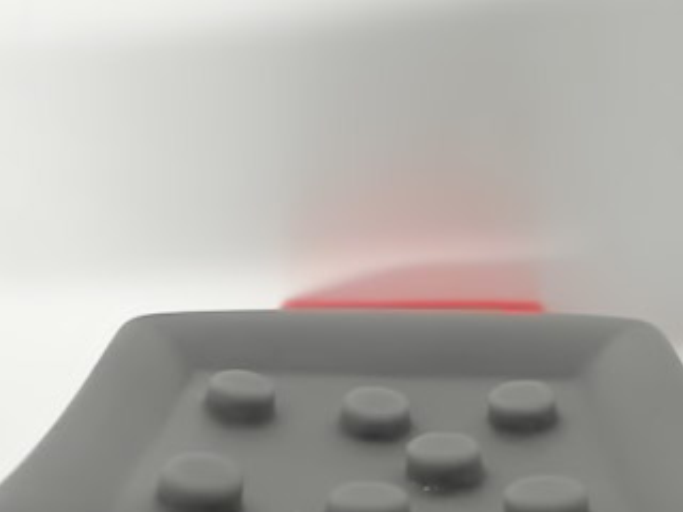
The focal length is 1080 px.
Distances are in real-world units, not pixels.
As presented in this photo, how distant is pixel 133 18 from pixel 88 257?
0.048m

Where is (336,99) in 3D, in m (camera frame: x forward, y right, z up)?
(0.212, -0.001, 0.030)

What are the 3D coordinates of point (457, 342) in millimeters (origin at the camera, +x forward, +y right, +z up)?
(102, 11, -8)

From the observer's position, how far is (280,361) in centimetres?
10.1

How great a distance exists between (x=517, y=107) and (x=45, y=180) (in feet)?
0.307

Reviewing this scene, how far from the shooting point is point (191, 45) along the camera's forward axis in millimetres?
211

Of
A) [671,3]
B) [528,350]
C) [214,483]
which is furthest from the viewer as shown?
[671,3]

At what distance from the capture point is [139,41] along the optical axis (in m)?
0.212

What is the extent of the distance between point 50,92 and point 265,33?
1.71 inches

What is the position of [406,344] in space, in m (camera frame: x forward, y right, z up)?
(0.102, 0.006, -0.008)

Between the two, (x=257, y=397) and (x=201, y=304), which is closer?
(x=257, y=397)

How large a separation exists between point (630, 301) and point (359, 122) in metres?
0.065

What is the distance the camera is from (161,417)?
9.0 cm

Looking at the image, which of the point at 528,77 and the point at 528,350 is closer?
the point at 528,350

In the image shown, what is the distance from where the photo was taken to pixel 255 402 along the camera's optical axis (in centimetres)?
9.0

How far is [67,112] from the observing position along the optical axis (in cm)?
21.6

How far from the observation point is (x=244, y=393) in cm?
9.0

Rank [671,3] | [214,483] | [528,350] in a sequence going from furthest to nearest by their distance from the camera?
[671,3]
[528,350]
[214,483]

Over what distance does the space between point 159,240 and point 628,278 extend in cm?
9.5

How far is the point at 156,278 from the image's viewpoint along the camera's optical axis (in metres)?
0.222

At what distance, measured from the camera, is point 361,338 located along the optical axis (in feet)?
0.335

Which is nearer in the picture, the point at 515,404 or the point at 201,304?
the point at 515,404

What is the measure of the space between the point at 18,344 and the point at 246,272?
0.164 feet
